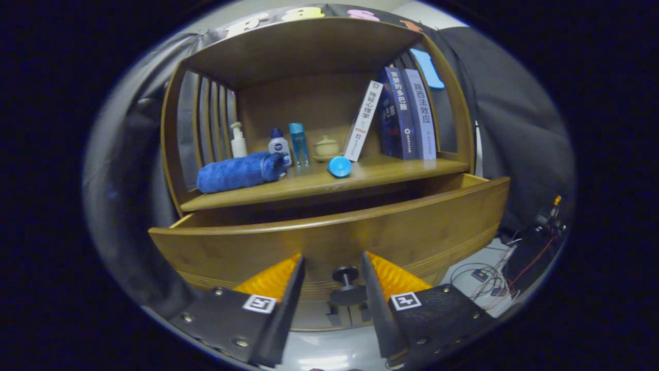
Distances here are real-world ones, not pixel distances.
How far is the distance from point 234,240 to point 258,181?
167mm

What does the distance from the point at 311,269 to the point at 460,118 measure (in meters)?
0.36

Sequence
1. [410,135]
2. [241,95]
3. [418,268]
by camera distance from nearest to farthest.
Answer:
[418,268]
[410,135]
[241,95]

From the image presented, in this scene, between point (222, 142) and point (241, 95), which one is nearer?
point (222, 142)

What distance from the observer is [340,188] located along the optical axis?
0.23 m

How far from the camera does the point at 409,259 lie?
6.19 inches

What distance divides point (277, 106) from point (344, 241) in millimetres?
555

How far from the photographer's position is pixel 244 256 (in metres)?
0.14

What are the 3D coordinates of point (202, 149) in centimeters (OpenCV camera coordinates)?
(-30.8, -11.7, 29.5)

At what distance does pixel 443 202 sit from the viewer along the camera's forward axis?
0.14m

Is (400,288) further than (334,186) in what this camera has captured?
No

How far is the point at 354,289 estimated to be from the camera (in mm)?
117

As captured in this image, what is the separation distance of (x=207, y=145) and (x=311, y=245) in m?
0.38

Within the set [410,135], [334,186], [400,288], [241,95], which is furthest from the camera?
[241,95]

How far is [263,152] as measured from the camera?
337 mm

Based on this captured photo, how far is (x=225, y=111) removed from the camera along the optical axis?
0.39m

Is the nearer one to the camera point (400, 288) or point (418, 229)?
point (400, 288)

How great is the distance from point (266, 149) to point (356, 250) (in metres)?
0.52

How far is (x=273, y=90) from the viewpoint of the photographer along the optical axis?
1.514 ft

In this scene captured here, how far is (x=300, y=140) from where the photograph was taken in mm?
454

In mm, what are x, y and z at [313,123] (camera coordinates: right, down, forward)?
(-67, -262, 517)

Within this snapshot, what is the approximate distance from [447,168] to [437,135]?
0.13 metres

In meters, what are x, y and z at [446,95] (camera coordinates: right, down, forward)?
(0.557, -0.555, 0.555)
